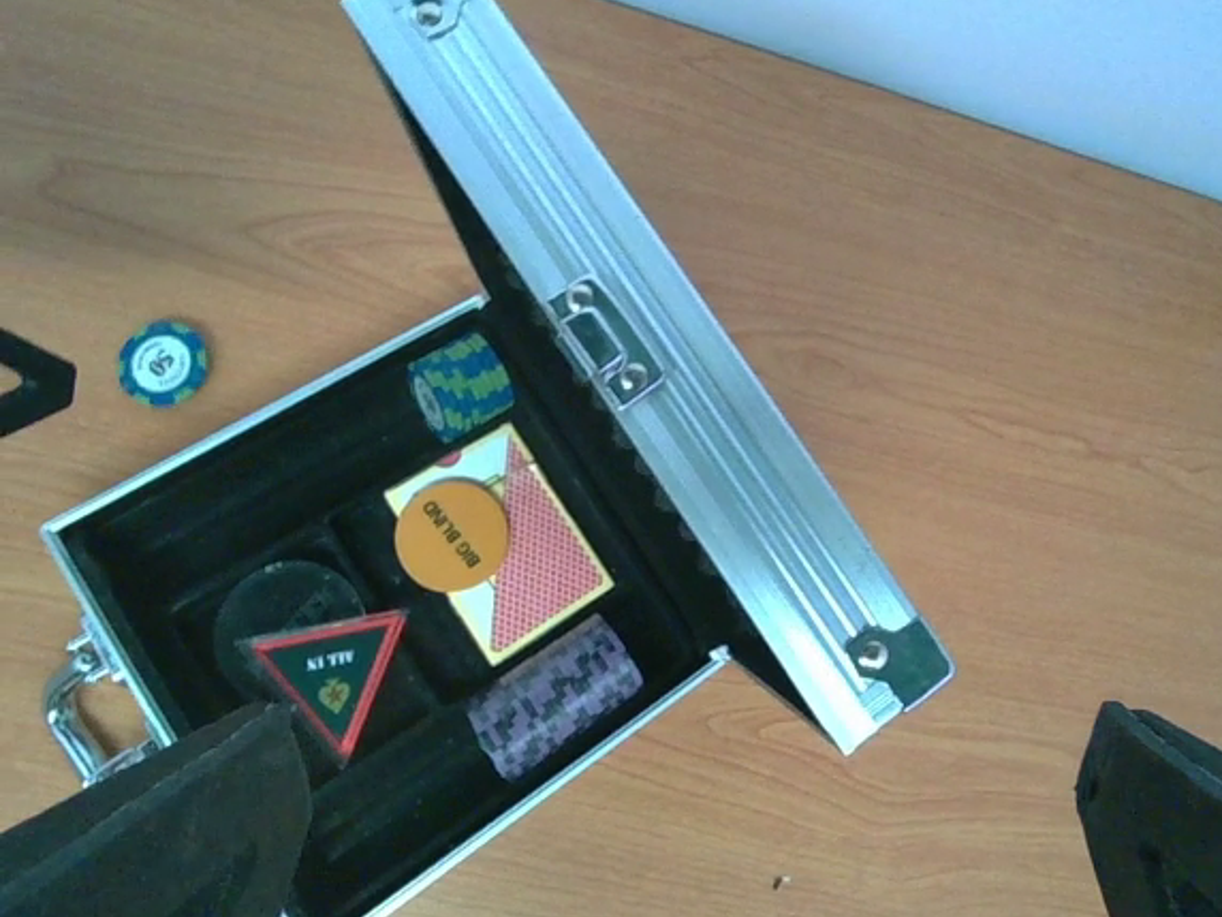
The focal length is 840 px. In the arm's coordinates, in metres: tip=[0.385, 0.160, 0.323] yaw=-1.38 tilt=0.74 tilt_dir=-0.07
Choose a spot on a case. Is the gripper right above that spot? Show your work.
Case: pixel (733, 552)
Where the gripper would land: (551, 697)
Gap right in the image ≈ 0.025 m
Gap up in the image ≈ 0.035 m
Image right, in the arm's axes = (cos(yaw), sin(yaw)) = (cos(-1.38), sin(-1.38)) = (0.190, -0.982)
Image up, in the arm's axes = (-sin(yaw), cos(yaw)) = (0.982, 0.190)
Move = gap right × image right + gap up × image up = 0.025 × (0.190, -0.982) + 0.035 × (0.982, 0.190) = (0.039, -0.018) m
Target = tip + move = (0.385, 0.160) + (0.039, -0.018) = (0.424, 0.142) m
Distance to move = √(0.039² + (-0.018)²) = 0.043 m
Lined up (within 0.02 m)? 0.043 ≥ 0.02, so no
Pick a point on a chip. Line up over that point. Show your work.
Chip: pixel (163, 360)
Where the gripper would land: (551, 697)
Gap right in the image ≈ -0.183 m
Gap up in the image ≈ 0.148 m
Image right, in the arm's axes = (cos(yaw), sin(yaw)) = (cos(-1.38), sin(-1.38)) = (0.190, -0.982)
Image up, in the arm's axes = (-sin(yaw), cos(yaw)) = (0.982, 0.190)
Move = gap right × image right + gap up × image up = -0.183 × (0.190, -0.982) + 0.148 × (0.982, 0.190) = (0.111, 0.208) m
Target = tip + move = (0.385, 0.160) + (0.111, 0.208) = (0.496, 0.368) m
Distance to move = √(0.111² + 0.208²) = 0.236 m
Lined up before the move (within 0.02 m)? 0.236 ≥ 0.02, so no
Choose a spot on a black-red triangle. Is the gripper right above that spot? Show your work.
Black-red triangle: pixel (325, 667)
Where the gripper would land: (551, 697)
Gap right in the image ≈ -0.095 m
Gap up in the image ≈ 0.011 m
Image right, in the arm's axes = (cos(yaw), sin(yaw)) = (cos(-1.38), sin(-1.38)) = (0.190, -0.982)
Image up, in the arm's axes = (-sin(yaw), cos(yaw)) = (0.982, 0.190)
Move = gap right × image right + gap up × image up = -0.095 × (0.190, -0.982) + 0.011 × (0.982, 0.190) = (-0.007, 0.095) m
Target = tip + move = (0.385, 0.160) + (-0.007, 0.095) = (0.378, 0.255) m
Distance to move = √((-0.007)² + 0.095²) = 0.095 m
Lined up (within 0.02 m)? 0.095 ≥ 0.02, so no
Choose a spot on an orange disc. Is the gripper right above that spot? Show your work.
Orange disc: pixel (453, 524)
Where the gripper would land: (551, 697)
Gap right in the image ≈ -0.045 m
Gap up in the image ≈ 0.073 m
Image right, in the arm's axes = (cos(yaw), sin(yaw)) = (cos(-1.38), sin(-1.38)) = (0.190, -0.982)
Image up, in the arm's axes = (-sin(yaw), cos(yaw)) = (0.982, 0.190)
Move = gap right × image right + gap up × image up = -0.045 × (0.190, -0.982) + 0.073 × (0.982, 0.190) = (0.063, 0.058) m
Target = tip + move = (0.385, 0.160) + (0.063, 0.058) = (0.448, 0.218) m
Distance to move = √(0.063² + 0.058²) = 0.086 m
Lined up (within 0.02 m)? 0.086 ≥ 0.02, so no
